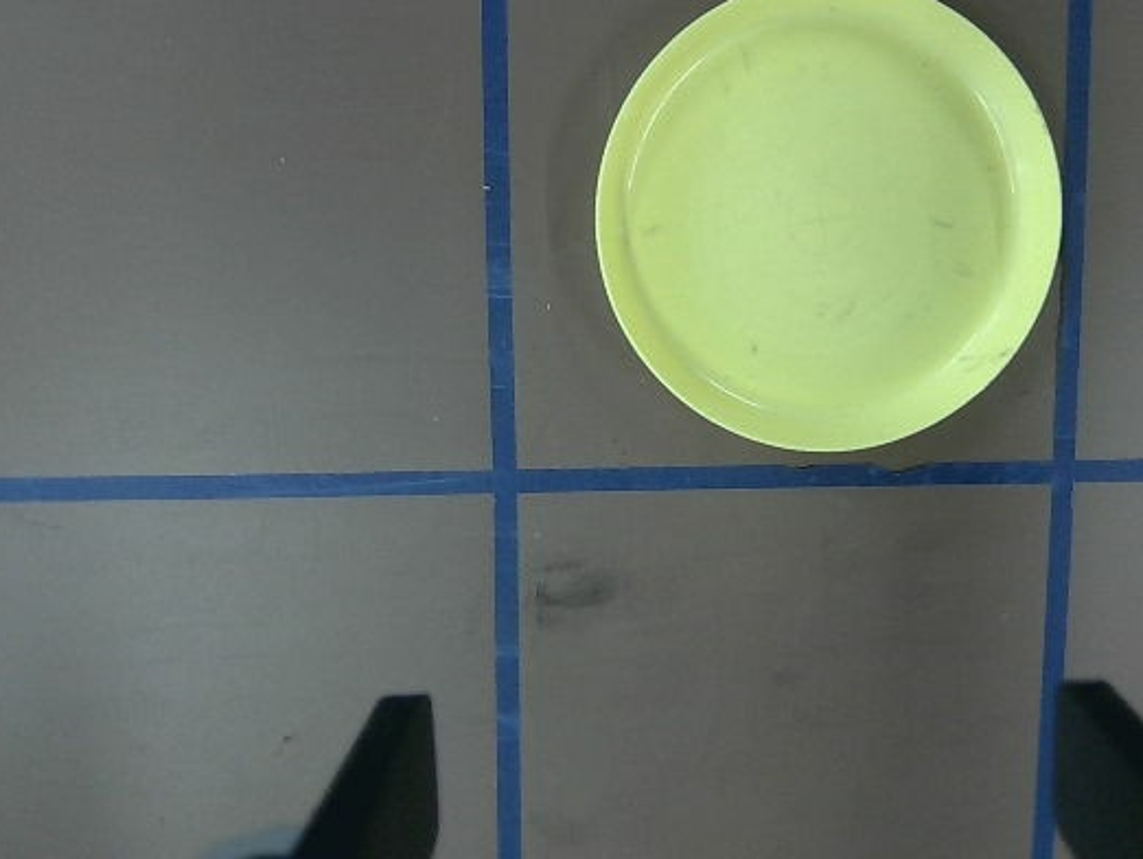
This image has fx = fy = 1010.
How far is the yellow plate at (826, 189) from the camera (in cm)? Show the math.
Actual span ≈ 18.7 cm
Edges: (596, 213), (1058, 213)
Span in the image = 1058 - 596 = 462 px
Distance from the camera = focal length × actual span / span in the image = 1010 × 18.7 / 462 = 40.9 cm
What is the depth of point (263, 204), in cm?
40.2
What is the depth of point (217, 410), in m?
0.410
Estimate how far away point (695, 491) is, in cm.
42.8
